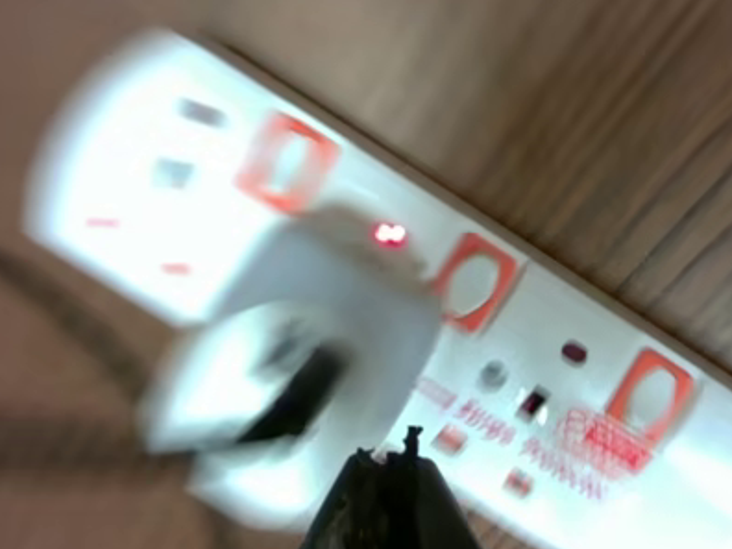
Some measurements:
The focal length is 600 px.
Q1. Please report the distance between the lens and the blurred pale plug at (280, 381). Measure in meters. Answer in a sentence.
A1. The range from the camera to the blurred pale plug at (280, 381) is 0.128m.

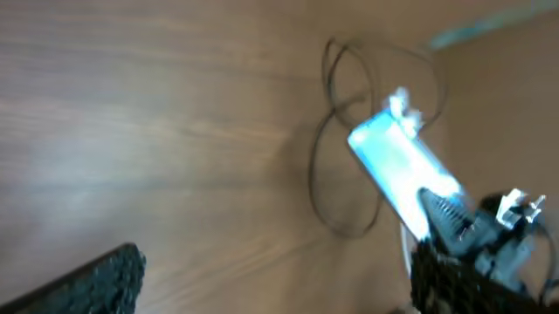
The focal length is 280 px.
Q2. Please report the distance between the lens and the phone at (397, 166). Measure in meters. Answer in a sentence.
A2. The range from the camera to the phone at (397, 166) is 0.338m.

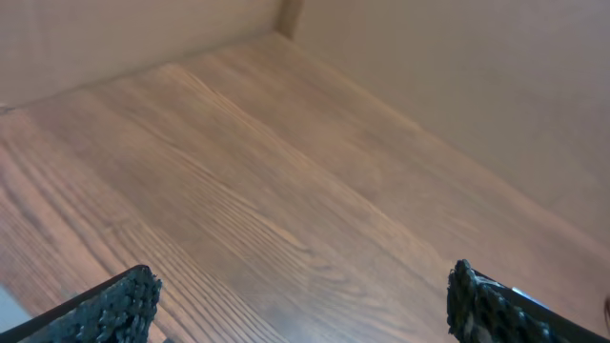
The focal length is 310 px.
Q3. Please report the distance between the lens and the plain beige wall at (477, 86). Measure in meters. Answer in a sentence.
A3. The range from the camera to the plain beige wall at (477, 86) is 0.721m.

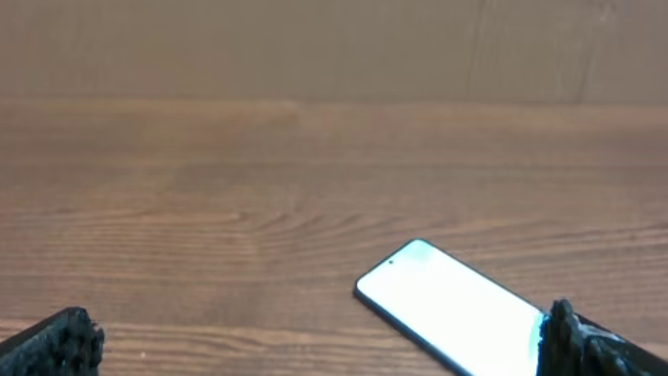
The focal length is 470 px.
Q4. Please report the distance between the lens and the phone at (456, 326). Measure in meters. Answer in a sentence.
A4. The range from the camera to the phone at (456, 326) is 0.300m.

